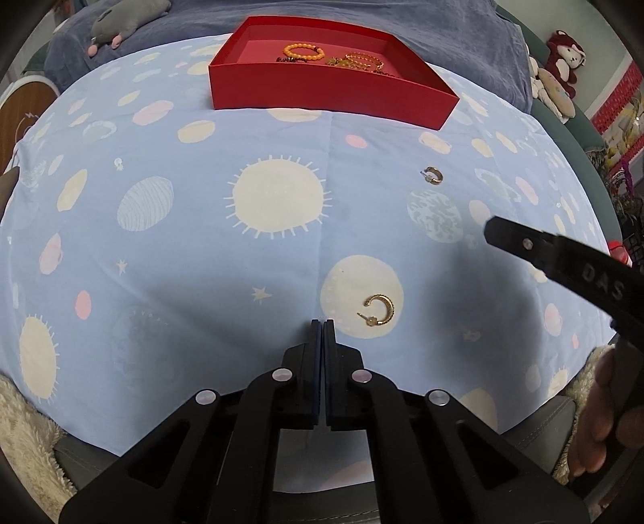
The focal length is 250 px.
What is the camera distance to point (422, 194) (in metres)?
0.181

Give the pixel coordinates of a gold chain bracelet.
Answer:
[364,60]

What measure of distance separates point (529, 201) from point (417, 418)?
30.3 centimetres

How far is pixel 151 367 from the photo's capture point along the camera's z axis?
10.2 cm

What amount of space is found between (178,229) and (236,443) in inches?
5.10

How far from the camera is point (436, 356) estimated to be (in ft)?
0.432

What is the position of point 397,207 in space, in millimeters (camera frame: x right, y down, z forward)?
(54, -39, 170)

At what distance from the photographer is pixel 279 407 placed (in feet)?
0.218

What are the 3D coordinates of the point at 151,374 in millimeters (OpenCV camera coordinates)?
(-93, 61, 100)

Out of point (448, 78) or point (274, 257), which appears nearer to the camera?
point (274, 257)

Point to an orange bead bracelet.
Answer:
[302, 51]

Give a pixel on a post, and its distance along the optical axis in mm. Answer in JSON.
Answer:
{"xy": [363, 316], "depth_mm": 135}

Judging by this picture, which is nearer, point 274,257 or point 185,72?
point 274,257

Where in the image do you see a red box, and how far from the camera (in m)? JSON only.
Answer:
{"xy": [322, 91], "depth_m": 0.183}

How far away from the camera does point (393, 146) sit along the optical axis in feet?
0.650

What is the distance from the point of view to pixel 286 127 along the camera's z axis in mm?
186

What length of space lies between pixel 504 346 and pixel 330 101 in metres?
0.254

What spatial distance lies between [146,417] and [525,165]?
499 millimetres

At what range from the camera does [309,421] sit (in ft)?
0.213

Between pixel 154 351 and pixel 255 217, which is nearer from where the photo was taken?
pixel 154 351

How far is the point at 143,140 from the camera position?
15.9cm
